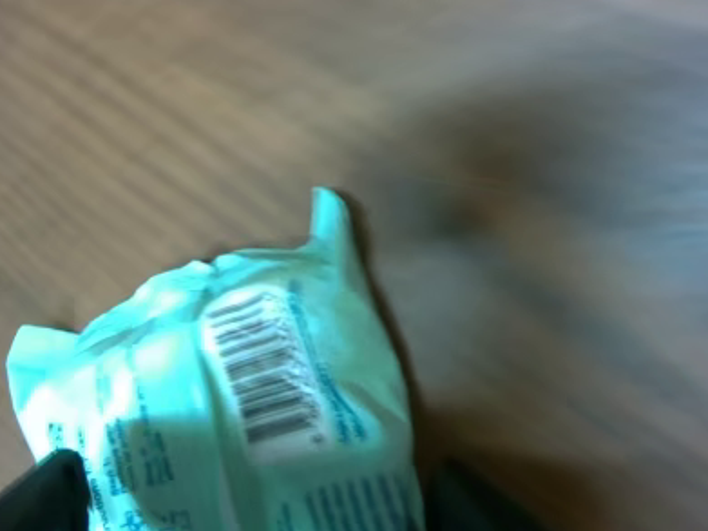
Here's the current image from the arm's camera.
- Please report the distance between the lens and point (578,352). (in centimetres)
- Estimated at 10.3 centimeters.
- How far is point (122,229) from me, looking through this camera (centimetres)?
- That's 12.4 centimeters.
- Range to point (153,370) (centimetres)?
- Somewhere near 9.5 centimeters.
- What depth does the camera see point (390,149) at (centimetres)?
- It's about 10.9 centimeters away.
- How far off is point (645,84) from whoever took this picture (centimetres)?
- I'd say 9.9 centimeters.
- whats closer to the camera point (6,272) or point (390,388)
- The closer one is point (390,388).
